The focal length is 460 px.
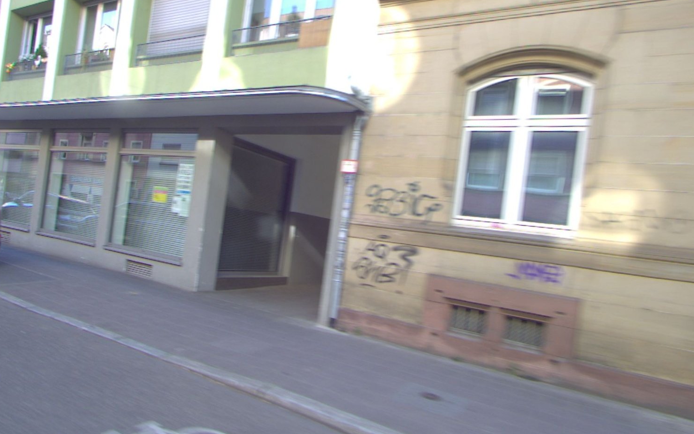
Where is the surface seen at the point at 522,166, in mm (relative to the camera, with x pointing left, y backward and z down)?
(-2389, -6438, -663)

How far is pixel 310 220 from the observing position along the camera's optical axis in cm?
1180

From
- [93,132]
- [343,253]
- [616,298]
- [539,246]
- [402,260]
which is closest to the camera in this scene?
[616,298]

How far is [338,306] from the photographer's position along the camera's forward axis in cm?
712

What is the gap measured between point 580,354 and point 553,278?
2.94ft

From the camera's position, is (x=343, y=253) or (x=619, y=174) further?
(x=343, y=253)

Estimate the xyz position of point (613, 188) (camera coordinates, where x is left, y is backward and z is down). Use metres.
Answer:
(-3.15, -5.64, -0.32)

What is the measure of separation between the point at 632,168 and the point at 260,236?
11826 millimetres

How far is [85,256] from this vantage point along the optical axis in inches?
405

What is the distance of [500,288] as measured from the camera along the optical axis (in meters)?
5.99

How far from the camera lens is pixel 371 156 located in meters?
7.17

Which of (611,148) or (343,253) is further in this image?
(343,253)

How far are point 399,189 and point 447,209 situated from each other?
30.2 inches

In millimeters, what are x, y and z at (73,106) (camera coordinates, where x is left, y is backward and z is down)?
(5752, -9485, -2234)

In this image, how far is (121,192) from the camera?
10.4m

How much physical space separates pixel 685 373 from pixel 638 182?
2071 millimetres

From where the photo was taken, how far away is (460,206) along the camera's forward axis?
22.2 ft

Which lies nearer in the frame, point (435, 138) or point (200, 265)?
point (435, 138)

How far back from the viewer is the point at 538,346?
5.91 meters

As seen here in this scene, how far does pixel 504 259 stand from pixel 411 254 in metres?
1.25

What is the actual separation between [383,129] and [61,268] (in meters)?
7.27

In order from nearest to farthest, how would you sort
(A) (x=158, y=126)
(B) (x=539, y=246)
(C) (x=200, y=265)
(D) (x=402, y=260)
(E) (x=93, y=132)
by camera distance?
(B) (x=539, y=246) → (D) (x=402, y=260) → (C) (x=200, y=265) → (A) (x=158, y=126) → (E) (x=93, y=132)

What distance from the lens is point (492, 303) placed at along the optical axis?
601 cm
